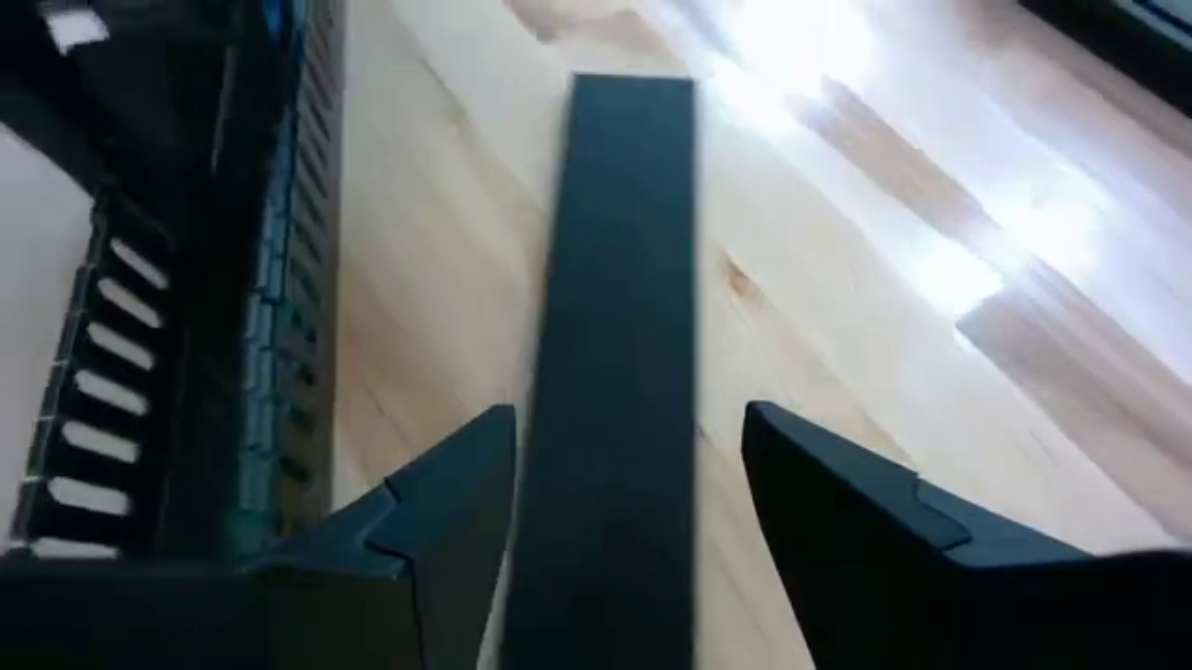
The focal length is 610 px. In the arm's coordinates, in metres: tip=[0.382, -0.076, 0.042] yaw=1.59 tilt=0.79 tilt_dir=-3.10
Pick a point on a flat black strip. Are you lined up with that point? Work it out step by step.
Flat black strip: at (615, 319)
Going straight down, the gripper lands at: (639, 500)
Error right in the picture ≈ -0.006 m
Error up in the picture ≈ 0.057 m
Picture right, in the arm's axes = (cos(yaw), sin(yaw)) = (cos(1.59), sin(1.59)) = (-0.019, 1.000)
Picture up, in the arm's axes = (-sin(yaw), cos(yaw)) = (-1.000, -0.019)
Move = error right × picture right + error up × picture up = -0.006 × (-0.019, 1.000) + 0.057 × (-1.000, -0.019) = (-0.057, -0.007) m
New position = tip + move = (0.382, -0.076) + (-0.057, -0.007) = (0.325, -0.083) m
Length of the move = √((-0.057)² + (-0.007)²) = 0.057 m
Lined up (within 0.02 m)? 0.057 ≥ 0.02, so no
